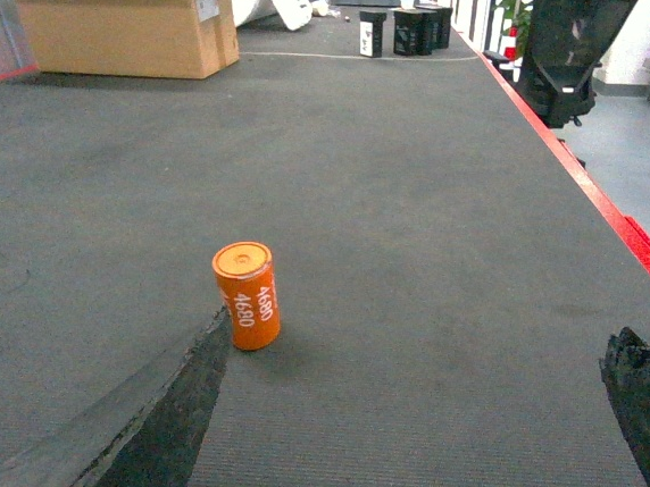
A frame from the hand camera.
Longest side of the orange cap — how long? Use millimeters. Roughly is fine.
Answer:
90
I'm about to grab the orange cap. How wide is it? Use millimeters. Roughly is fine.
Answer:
40
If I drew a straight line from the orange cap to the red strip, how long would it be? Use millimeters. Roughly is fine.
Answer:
532
